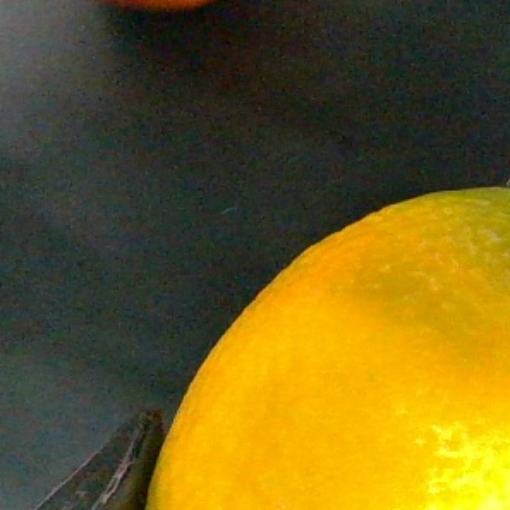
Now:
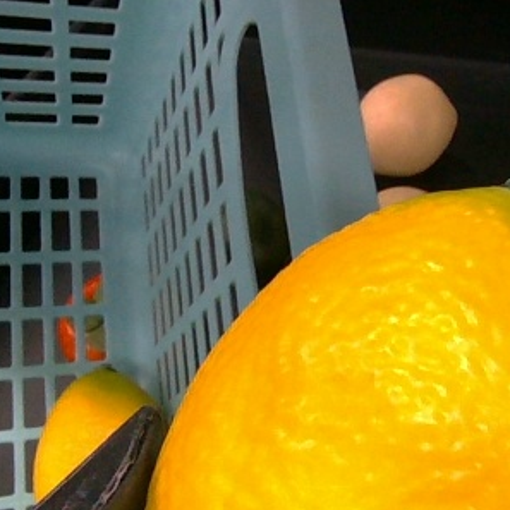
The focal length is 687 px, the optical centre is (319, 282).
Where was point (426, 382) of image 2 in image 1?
moved
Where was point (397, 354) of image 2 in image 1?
moved
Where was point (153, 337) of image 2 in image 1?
out of view
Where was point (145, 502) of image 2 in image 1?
on the gripper
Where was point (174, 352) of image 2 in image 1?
out of view
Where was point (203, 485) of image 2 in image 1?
moved
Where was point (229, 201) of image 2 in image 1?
out of view
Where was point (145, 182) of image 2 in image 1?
out of view
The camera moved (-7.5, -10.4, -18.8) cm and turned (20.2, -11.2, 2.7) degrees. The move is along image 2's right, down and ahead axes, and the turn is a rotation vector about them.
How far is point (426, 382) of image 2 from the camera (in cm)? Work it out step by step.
In image 1: it moved, so can't triangulate
Estimated depth: about 7.1 cm
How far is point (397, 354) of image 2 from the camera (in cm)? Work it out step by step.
In image 1: it moved, so can't triangulate
Estimated depth: about 7.2 cm
